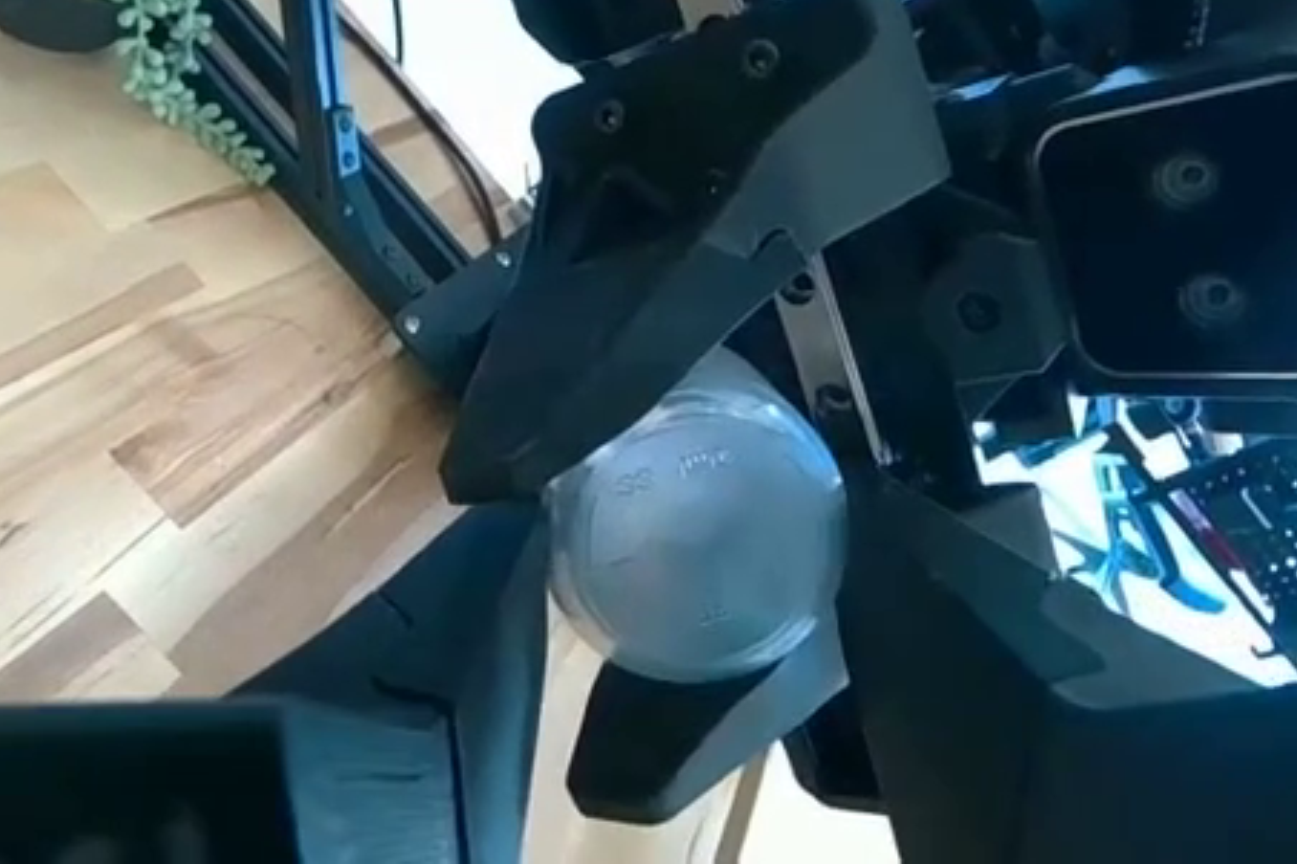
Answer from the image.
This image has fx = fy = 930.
1. Measure the width of the bottle from the image. (in cm) No need to be exact. Digits only.
3
